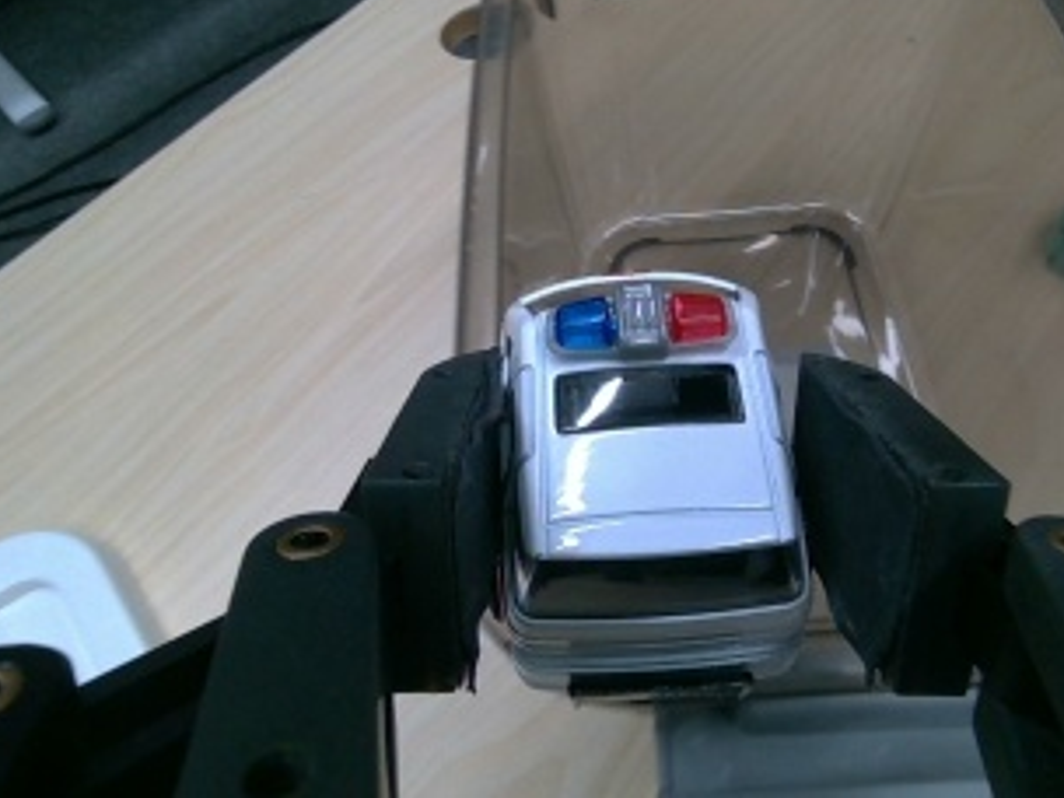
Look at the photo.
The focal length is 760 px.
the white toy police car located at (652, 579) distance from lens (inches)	3
